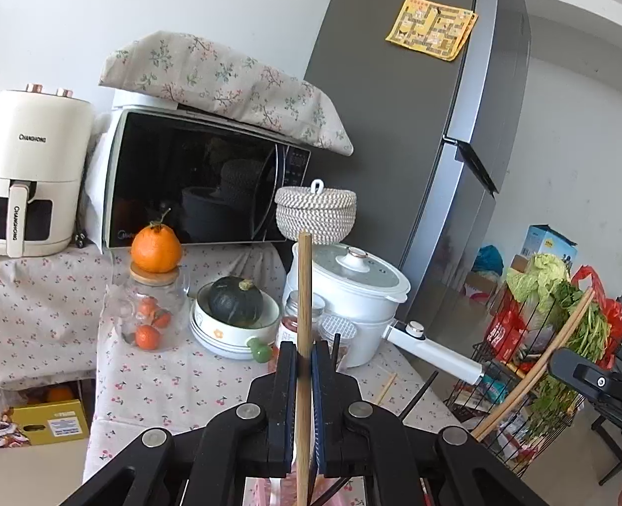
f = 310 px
**Estimate how far the orange seen at (155, 249) lies from the jar seen at (146, 307) in the physical scene. Round it. Reply in plain English.**
0.10 meters

**Please tell me the depth of the microwave seen at (205, 190) as seen from the camera. Round it. Reply in plain English.**
Looks like 0.59 meters.

**how far away is the bowl seen at (234, 330) from the camera in this shot
Round it. Reply in plain English.**
Its depth is about 0.46 meters.

**how about the orange seen at (155, 249), is it farther than 0.7 meters from the camera**
No

**Please determine how far apart the microwave seen at (205, 190) and the wooden chopstick seen at (304, 359) are. Round it. Reply in plain English.**
Somewhere around 0.55 meters.

